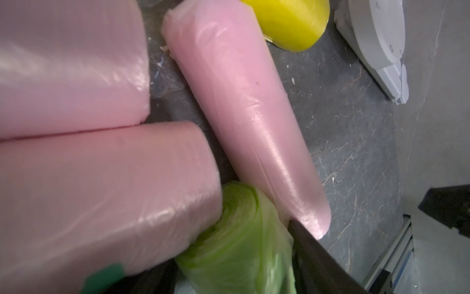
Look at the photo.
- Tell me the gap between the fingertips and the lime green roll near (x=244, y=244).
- 3.4 cm
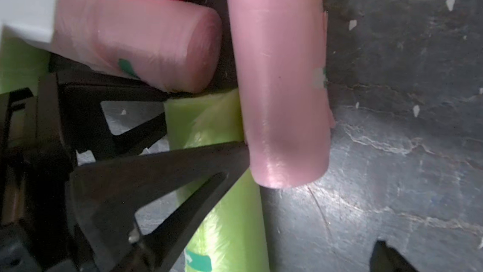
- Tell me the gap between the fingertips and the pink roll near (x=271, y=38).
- 9.0 cm
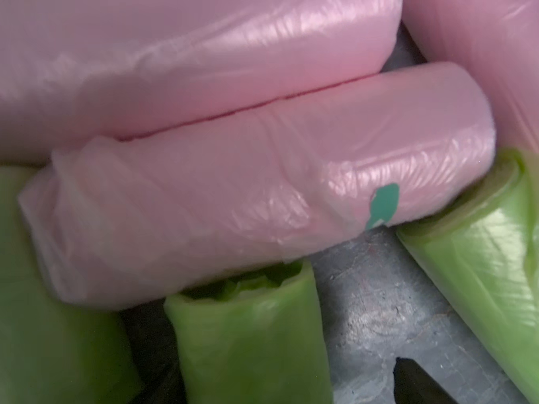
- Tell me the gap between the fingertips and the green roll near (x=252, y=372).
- 2.6 cm
